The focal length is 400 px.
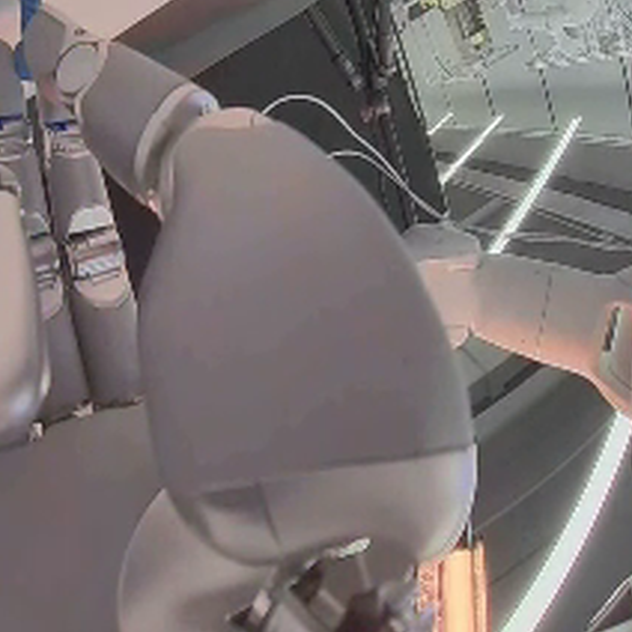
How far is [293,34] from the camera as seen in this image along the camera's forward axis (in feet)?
2.02

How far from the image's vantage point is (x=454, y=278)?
1.607ft

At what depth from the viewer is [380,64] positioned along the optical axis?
65.9 centimetres

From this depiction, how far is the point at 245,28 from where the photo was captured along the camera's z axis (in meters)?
0.45

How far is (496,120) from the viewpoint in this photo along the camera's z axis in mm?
4283

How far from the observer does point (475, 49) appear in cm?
290.9

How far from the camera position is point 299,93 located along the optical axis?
2.143 feet

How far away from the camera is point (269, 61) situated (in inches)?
24.28

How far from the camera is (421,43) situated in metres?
3.81
